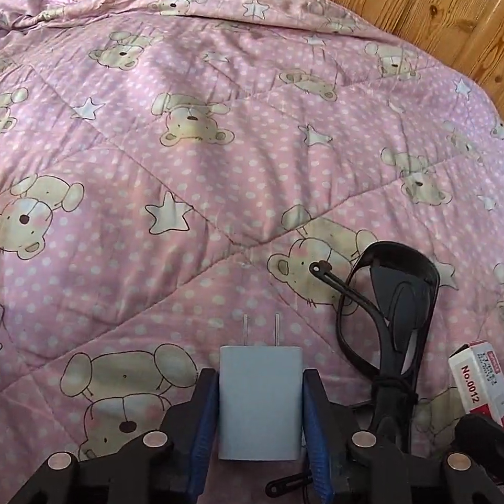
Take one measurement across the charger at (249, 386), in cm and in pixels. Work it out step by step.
Actual size ≈ 2.9 cm
Opposite edges: (219, 386), (301, 387)
Size in pixels = √((301 − 219)² + (387 − 386)²) = 82 px
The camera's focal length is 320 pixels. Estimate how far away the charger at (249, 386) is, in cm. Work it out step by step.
Depth = focal length × actual size / size in pixels = 320 × 2.9 / 82 = 11.3 cm
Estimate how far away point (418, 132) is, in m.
0.248
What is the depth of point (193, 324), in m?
0.143
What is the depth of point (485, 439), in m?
0.102
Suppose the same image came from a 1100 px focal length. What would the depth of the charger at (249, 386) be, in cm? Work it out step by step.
Depth = focal length × actual size / size in pixels = 1100 × 2.9 / 82 = 38.9 cm
